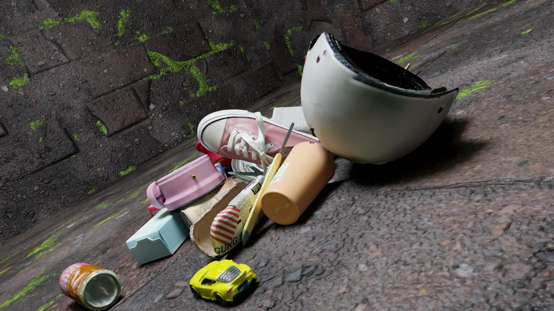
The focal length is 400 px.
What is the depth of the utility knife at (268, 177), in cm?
59.3
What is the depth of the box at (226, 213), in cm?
58.5
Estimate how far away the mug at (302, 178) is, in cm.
58.2
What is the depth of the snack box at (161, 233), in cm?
73.7
